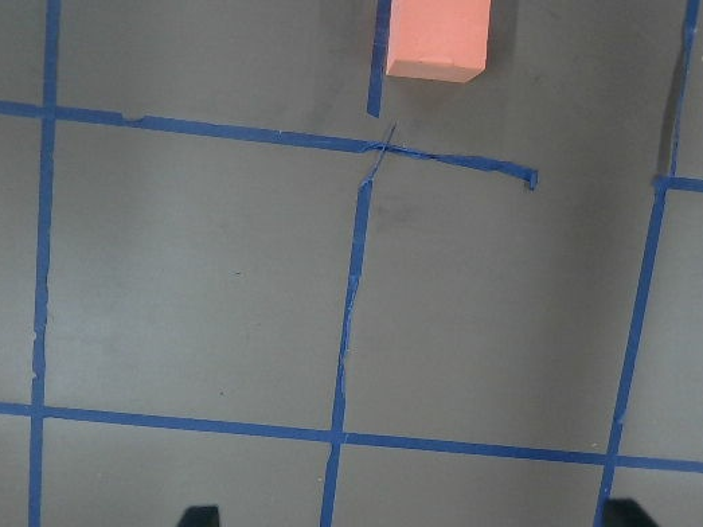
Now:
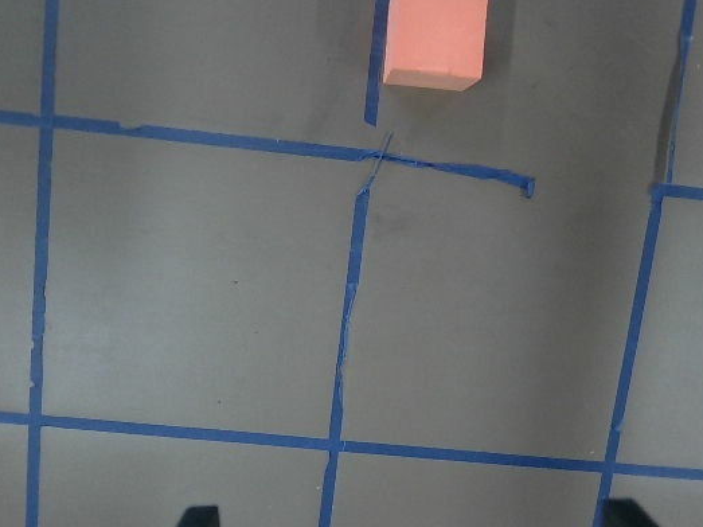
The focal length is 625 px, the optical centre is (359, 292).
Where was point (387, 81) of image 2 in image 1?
[390, 72]
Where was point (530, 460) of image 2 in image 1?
[532, 452]
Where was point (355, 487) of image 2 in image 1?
[357, 479]
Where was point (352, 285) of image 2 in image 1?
[355, 277]
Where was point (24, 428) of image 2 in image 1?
[27, 419]
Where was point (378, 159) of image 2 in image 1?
[381, 150]
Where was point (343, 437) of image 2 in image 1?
[345, 429]
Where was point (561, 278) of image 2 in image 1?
[563, 271]
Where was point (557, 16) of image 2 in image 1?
[560, 8]
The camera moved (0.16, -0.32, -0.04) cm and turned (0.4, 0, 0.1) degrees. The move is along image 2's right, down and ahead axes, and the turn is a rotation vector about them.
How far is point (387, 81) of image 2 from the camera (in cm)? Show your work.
Same point in image 1: (390, 72)
Lens distortion: small
Corrected for the turn = (390, 72) rotated by (-0.4, 0, -0.1) degrees = (390, 77)
Shift in y = 77 − 81 = -4 px, too small to triangulate
Depth by eye ≈ 46.9 cm
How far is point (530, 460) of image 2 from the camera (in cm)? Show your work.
Same point in image 1: (532, 452)
Lens distortion: small
Corrected for the turn = (532, 452) rotated by (-0.4, 0, -0.1) degrees = (533, 456)
Shift in y = 456 − 460 = -4 px, too small to triangulate
Depth by eye ≈ 53.4 cm
